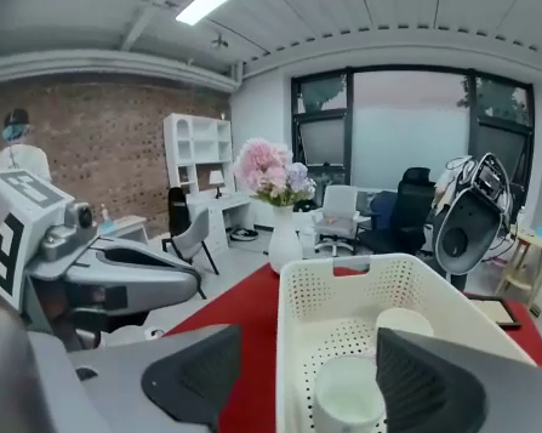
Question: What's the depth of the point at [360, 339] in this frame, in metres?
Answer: Approximately 0.263 metres.

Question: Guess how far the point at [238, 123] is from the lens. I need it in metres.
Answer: Approximately 3.125 metres.

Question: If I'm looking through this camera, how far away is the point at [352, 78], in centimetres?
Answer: Approximately 217.6 centimetres.

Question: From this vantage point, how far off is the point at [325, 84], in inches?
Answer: Approximately 97.0 inches.

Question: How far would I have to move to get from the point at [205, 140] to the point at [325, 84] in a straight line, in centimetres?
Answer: Approximately 196.4 centimetres.

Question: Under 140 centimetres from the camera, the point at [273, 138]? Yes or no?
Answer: No.

